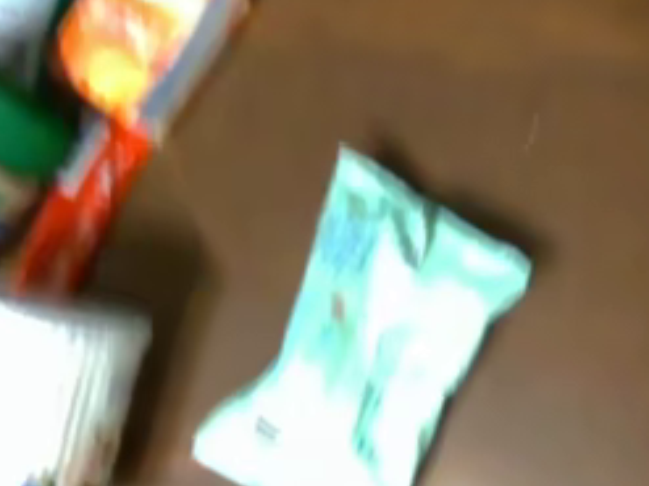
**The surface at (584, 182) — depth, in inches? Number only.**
12.3

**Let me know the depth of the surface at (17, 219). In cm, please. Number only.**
37.5

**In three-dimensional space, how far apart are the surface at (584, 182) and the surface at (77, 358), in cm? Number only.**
19.4

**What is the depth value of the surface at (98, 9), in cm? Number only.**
36.3

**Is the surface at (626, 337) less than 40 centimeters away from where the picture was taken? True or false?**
True

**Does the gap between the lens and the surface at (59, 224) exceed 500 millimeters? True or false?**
False

